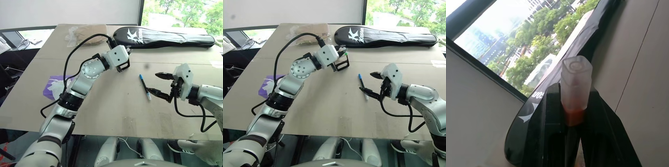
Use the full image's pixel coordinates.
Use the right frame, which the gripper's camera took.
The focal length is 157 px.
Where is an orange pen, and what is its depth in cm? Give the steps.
Pixel: (575, 92)
Opposite edges: (573, 125), (577, 55)
Span in the image = sqrt((577 - 573)^2 + (125 - 55)^2) = 70 px
Actual span ≈ 3.0 cm
Depth = focal length * actual span / span in the image = 157 * 3.0 / 70 = 6.7 cm
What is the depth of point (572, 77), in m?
0.061
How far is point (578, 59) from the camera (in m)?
0.066
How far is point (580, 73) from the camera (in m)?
0.061
